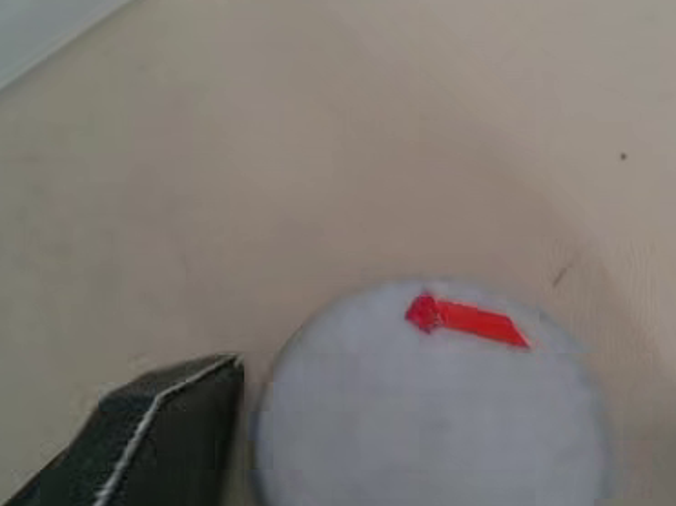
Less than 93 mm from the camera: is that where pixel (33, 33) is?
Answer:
No
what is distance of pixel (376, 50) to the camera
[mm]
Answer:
144 mm
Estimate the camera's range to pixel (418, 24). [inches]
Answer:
5.8 in
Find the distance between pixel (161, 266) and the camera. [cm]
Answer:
11.9 cm
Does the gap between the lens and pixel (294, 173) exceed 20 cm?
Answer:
No
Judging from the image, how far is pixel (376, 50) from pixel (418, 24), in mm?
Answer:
11 mm
